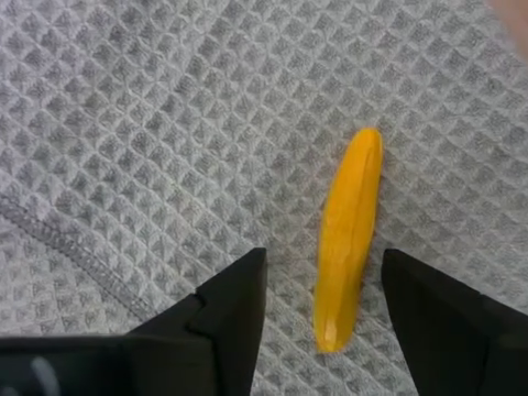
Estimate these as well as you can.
jaw tip to the long yellow toy fruit distance: 1.1 centimeters
